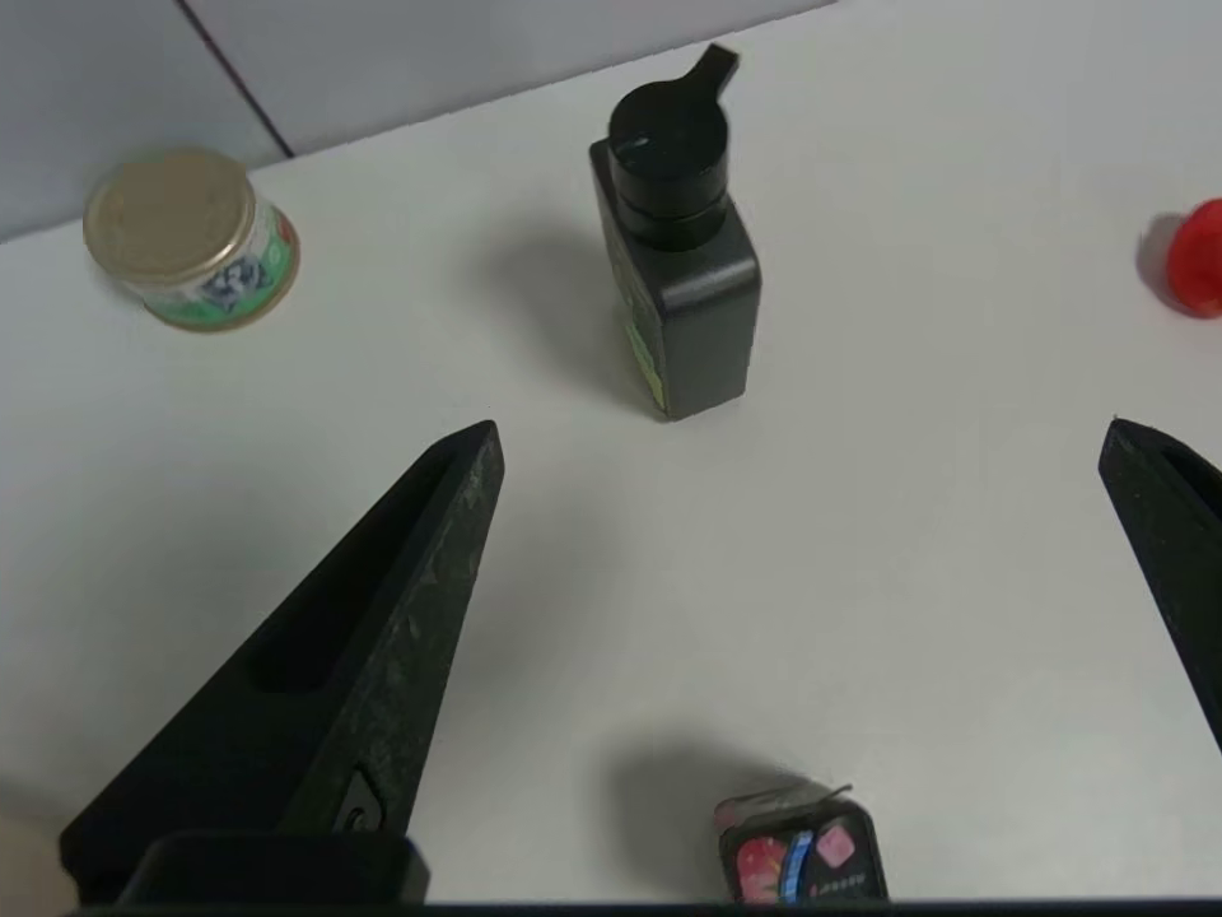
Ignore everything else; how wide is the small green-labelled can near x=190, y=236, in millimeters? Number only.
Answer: 62
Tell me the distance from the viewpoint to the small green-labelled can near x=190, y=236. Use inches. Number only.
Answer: 12.4
